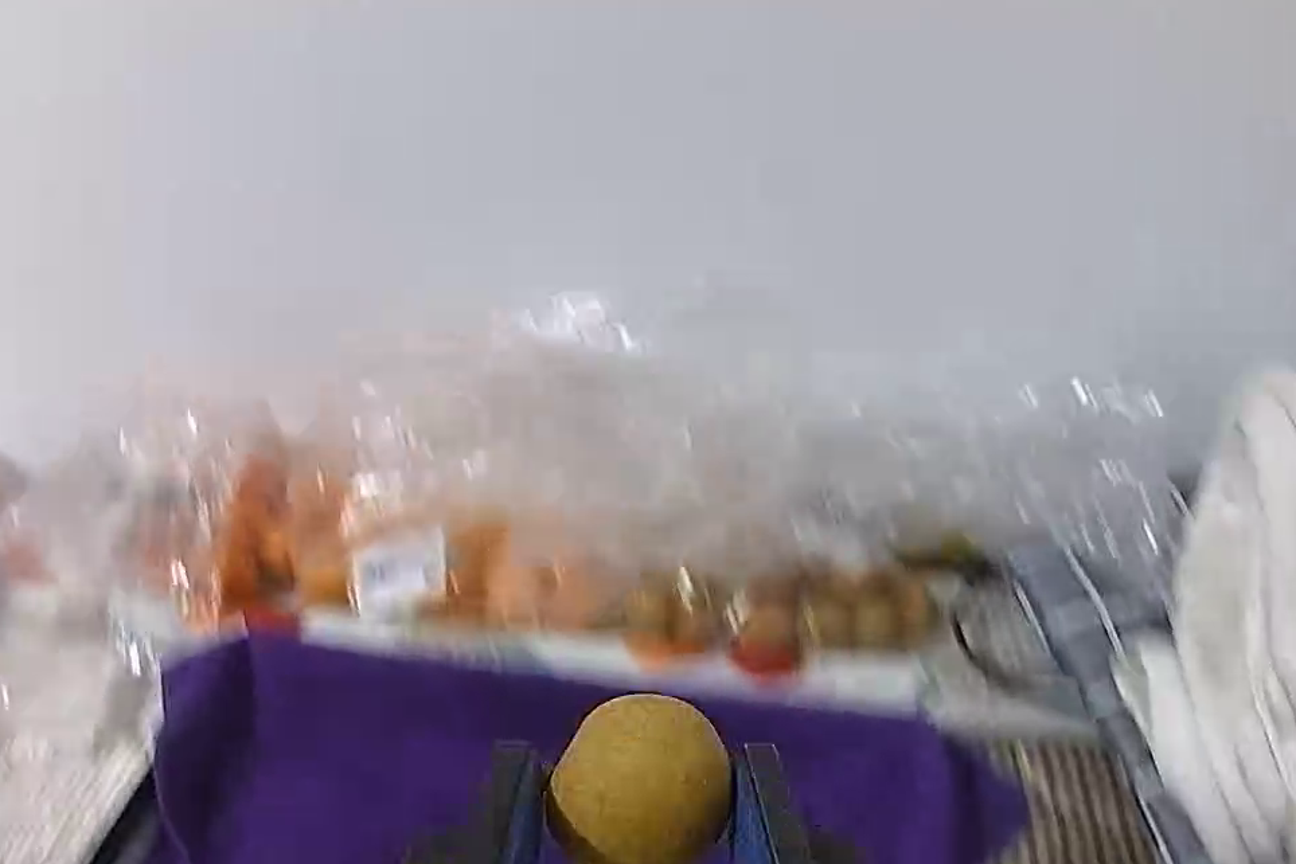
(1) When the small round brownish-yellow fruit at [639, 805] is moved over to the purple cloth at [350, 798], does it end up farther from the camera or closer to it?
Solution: farther
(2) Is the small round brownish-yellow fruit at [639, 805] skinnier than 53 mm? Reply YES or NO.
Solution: YES
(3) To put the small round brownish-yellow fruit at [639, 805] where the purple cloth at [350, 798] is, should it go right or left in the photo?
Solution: left
